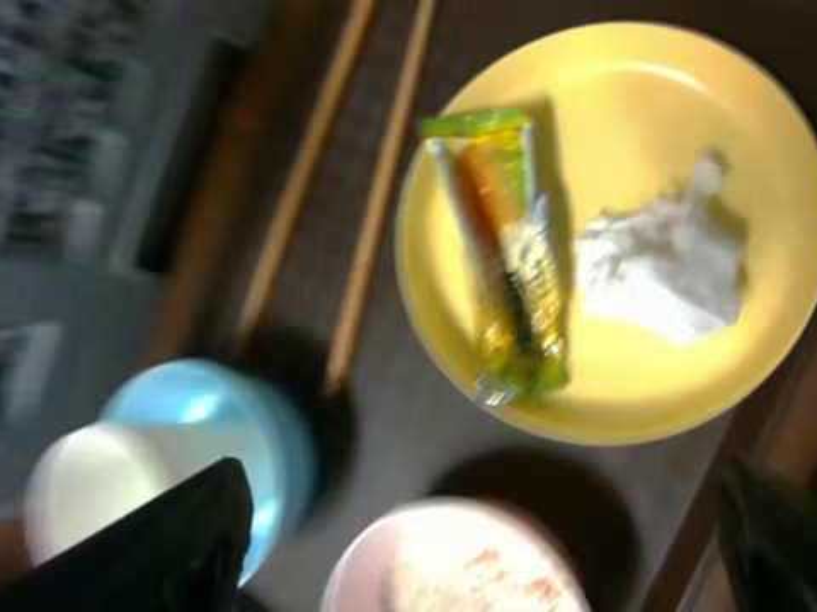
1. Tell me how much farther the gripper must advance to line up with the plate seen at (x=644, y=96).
~203 millimeters
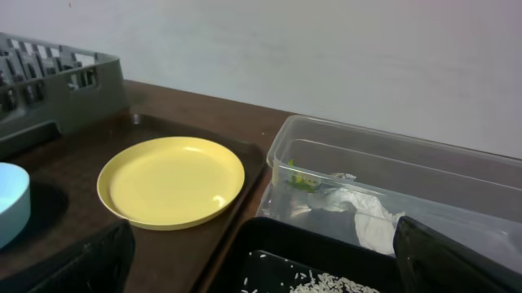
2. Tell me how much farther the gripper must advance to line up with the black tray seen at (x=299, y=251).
~129 millimeters
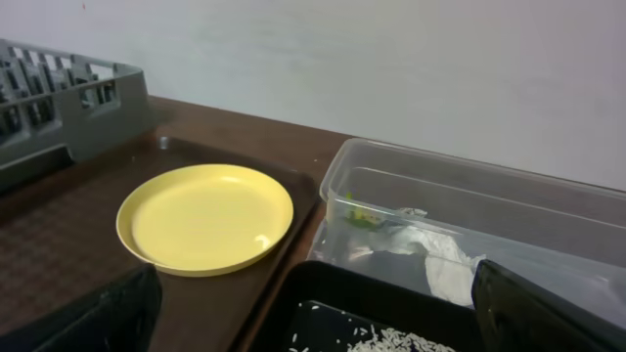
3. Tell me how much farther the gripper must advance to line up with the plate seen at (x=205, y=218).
~237 millimeters
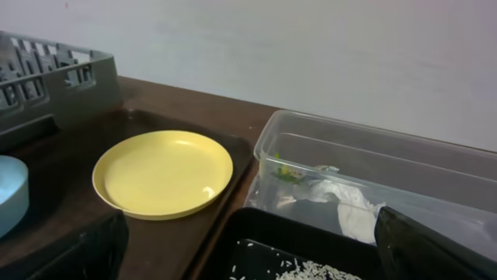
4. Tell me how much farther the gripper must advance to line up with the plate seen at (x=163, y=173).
~237 millimeters
